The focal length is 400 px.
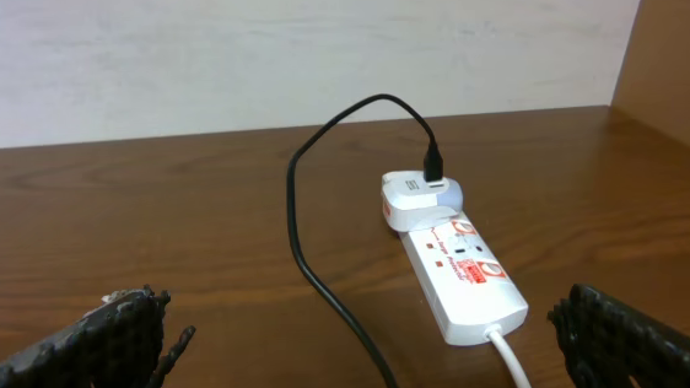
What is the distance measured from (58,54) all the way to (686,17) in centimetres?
84.0

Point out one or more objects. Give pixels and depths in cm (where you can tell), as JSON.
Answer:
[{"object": "white adapter", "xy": [419, 195], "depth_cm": 34.4}, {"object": "black cable", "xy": [311, 274]}]

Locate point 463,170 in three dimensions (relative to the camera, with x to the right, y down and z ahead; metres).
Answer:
(0.146, -0.030, 0.489)

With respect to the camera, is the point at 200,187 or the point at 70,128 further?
the point at 70,128

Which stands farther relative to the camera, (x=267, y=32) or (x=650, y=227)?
(x=267, y=32)

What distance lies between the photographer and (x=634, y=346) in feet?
0.225

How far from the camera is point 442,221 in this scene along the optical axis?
34.9 centimetres

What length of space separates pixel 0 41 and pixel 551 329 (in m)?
0.687

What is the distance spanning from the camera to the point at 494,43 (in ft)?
1.935

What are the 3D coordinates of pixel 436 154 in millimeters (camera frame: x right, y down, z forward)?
(82, -36, 353)

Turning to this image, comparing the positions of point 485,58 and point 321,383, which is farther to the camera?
point 485,58

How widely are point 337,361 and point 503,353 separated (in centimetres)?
10.9

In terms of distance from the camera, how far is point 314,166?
50.5 centimetres

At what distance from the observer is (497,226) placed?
0.395 metres

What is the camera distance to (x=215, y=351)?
28.1 cm

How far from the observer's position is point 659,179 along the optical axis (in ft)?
1.510

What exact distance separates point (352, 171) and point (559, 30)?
40.3 centimetres

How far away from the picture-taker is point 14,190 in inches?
18.72
